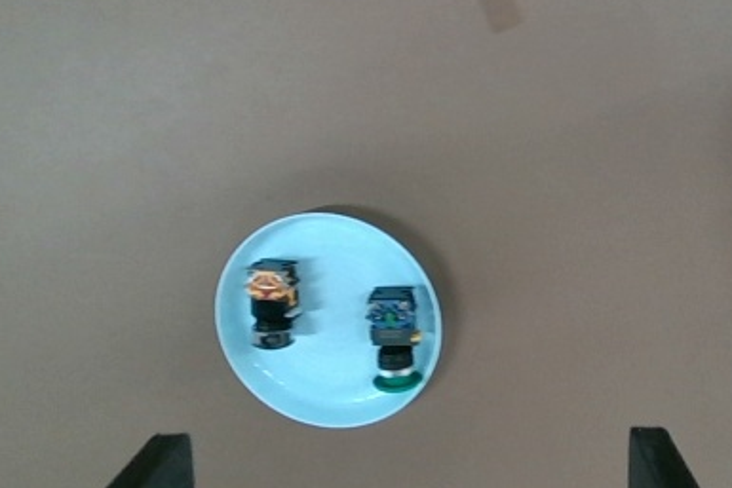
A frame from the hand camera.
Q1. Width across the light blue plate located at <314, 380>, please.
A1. roughly 18.1 cm

